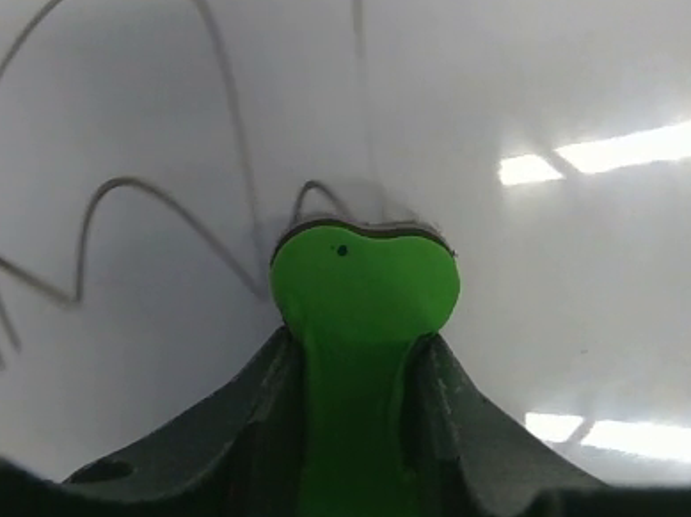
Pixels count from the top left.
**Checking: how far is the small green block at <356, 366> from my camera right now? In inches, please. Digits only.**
5.2

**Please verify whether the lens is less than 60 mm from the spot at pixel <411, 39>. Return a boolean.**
False

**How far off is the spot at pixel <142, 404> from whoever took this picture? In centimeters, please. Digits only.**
15.8

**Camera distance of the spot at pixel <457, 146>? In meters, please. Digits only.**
0.141

